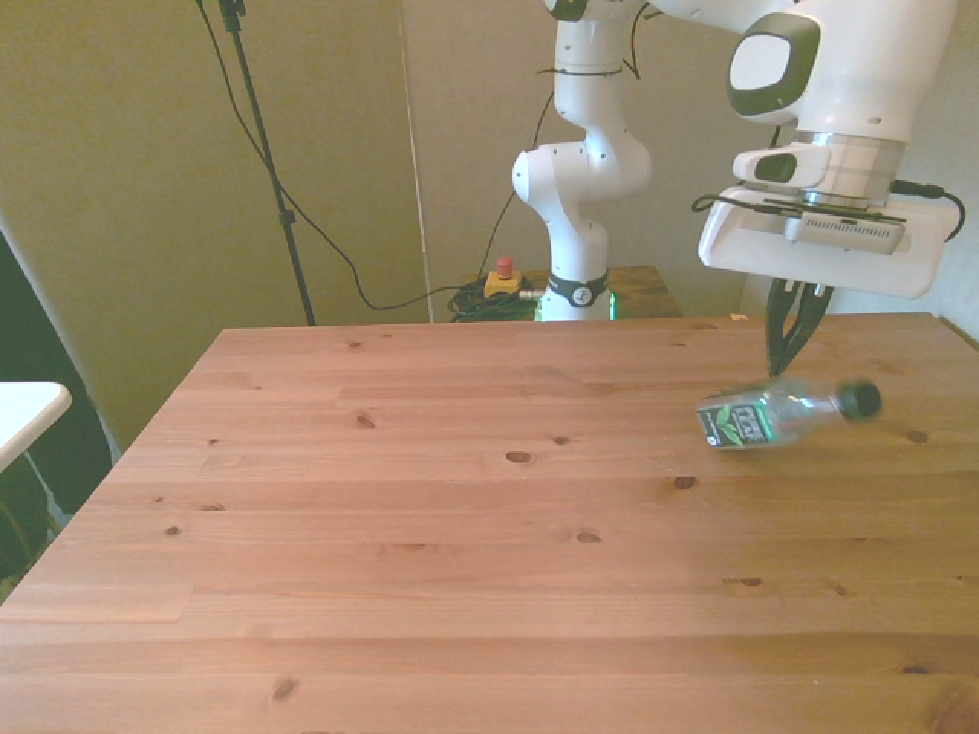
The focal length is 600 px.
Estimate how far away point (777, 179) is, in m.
0.510
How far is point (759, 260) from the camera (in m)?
0.549
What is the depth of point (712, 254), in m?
0.558
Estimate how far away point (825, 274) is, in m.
0.539
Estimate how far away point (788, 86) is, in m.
0.511
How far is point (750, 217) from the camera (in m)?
0.542
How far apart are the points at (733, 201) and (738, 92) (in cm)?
11.0
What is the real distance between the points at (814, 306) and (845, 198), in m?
0.101
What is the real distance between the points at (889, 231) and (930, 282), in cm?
5.7
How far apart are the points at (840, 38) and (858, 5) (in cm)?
2.4
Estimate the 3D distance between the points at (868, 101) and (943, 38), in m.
0.062
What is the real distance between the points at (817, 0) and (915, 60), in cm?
10.2
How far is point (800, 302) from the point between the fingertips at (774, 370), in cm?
7.3
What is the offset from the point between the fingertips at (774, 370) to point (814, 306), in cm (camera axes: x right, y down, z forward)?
1.8, -6.0, -4.0
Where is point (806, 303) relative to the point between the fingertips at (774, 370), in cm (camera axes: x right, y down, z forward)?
1.1, -6.3, -3.9
